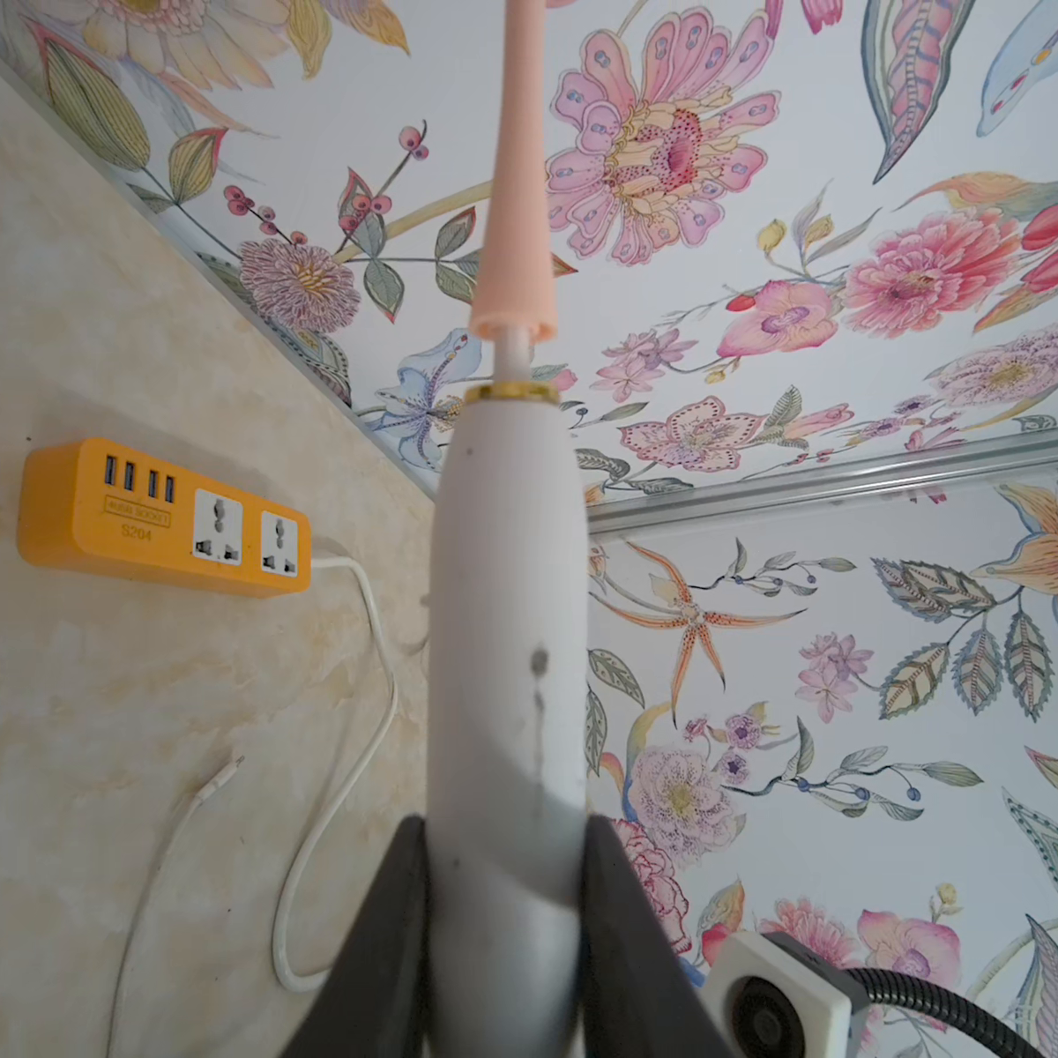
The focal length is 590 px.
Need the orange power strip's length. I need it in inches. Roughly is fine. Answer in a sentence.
It's about 6 inches long.
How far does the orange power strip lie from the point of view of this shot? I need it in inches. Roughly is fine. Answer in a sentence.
That's 10 inches.
